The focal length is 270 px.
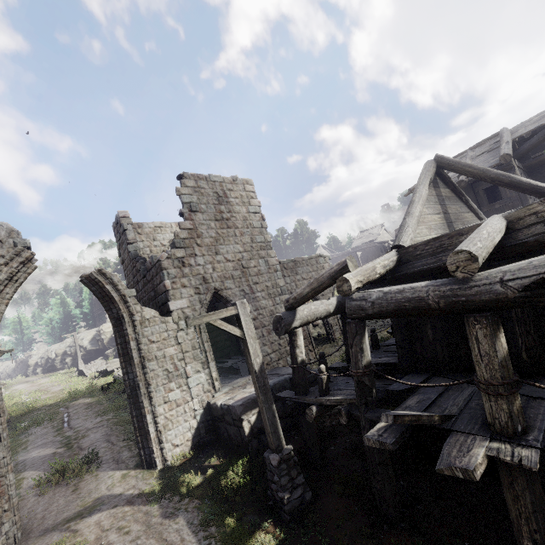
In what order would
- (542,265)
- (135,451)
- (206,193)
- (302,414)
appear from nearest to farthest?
1. (542,265)
2. (302,414)
3. (135,451)
4. (206,193)

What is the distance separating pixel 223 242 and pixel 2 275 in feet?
24.7

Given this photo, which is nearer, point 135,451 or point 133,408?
point 133,408

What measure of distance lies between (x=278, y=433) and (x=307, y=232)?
6857cm

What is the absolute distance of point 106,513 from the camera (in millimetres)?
7180

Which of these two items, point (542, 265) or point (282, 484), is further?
point (282, 484)

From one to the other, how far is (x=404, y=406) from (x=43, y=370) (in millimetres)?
56258

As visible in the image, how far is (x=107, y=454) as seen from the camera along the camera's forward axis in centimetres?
1036

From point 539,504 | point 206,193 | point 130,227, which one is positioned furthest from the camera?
point 130,227

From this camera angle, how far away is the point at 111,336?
123 ft

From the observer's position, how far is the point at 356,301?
5480 mm

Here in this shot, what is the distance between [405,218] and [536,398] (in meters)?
5.29

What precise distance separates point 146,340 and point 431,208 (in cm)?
1106

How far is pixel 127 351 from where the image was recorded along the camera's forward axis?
30.5 feet

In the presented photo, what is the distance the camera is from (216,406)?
9477mm

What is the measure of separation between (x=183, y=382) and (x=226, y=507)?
4428 millimetres

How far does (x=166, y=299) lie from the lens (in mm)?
10711

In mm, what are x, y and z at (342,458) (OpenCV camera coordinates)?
(1915, 5073, 7430)

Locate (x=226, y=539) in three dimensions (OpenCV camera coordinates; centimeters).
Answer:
(-94, 553, 565)

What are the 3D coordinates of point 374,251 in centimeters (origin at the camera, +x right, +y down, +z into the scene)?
(1700, -349, 4553)

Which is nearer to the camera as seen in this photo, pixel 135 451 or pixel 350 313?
pixel 350 313

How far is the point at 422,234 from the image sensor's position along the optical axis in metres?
8.65

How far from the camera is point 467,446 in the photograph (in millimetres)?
3770
